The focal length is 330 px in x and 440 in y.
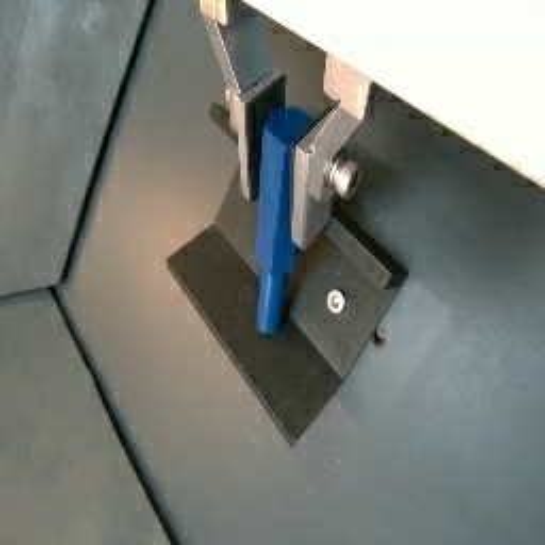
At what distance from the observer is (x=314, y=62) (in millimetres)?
206

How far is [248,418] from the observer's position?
231 millimetres

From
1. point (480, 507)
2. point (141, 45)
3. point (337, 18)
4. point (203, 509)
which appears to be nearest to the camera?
point (337, 18)

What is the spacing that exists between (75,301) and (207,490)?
20.7 cm

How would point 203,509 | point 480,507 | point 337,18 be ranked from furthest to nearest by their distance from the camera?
point 203,509
point 480,507
point 337,18

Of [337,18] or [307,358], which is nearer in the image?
[337,18]

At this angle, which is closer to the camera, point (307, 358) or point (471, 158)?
point (471, 158)

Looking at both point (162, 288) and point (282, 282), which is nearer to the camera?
point (282, 282)

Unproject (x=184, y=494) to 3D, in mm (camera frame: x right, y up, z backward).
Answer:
(-65, -133, -262)

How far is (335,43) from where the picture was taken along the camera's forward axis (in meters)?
0.071

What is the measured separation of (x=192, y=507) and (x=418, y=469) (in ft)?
0.564

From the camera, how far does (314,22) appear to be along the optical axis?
7.3 cm

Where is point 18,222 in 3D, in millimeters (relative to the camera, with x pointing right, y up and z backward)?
(-243, 36, -322)

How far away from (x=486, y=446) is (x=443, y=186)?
3.84 inches

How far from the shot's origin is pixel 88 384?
315 mm

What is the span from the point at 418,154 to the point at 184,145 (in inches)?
6.80

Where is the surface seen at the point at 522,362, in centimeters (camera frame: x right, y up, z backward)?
(11.8, -3.1, -15.1)

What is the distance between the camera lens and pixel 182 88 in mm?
264

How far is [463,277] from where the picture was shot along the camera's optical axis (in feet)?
0.538

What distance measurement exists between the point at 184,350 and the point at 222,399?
0.045m

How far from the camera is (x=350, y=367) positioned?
0.613 feet

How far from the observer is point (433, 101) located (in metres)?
0.060
